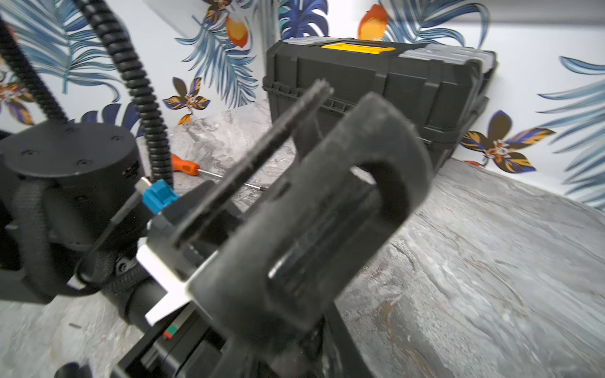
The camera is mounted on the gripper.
- the screwdriver at (x=185, y=168) depth value: 16.2 inches.
- which nearer the spot at pixel (x=94, y=273) or the spot at pixel (x=451, y=112): The spot at pixel (x=94, y=273).
- depth excess of the spot at pixel (x=84, y=109) over the spot at pixel (x=45, y=147): 15.4 inches.
